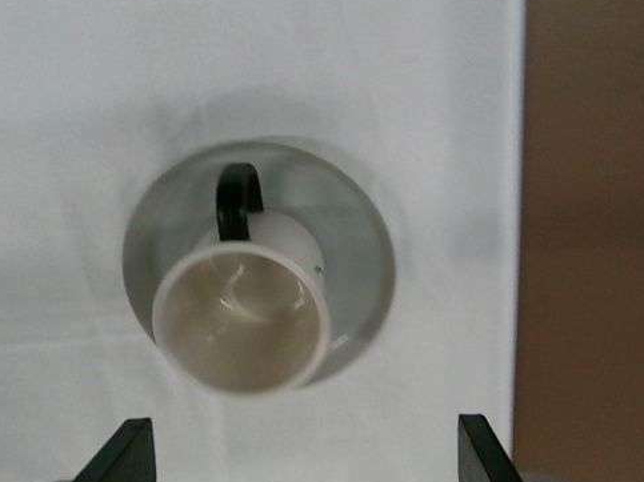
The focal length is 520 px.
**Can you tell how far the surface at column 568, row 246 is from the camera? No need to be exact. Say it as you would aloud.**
thirty-five centimetres

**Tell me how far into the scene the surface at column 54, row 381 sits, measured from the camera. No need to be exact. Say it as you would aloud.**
forty-one centimetres

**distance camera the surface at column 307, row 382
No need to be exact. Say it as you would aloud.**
forty centimetres

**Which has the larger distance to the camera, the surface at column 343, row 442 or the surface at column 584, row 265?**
the surface at column 343, row 442

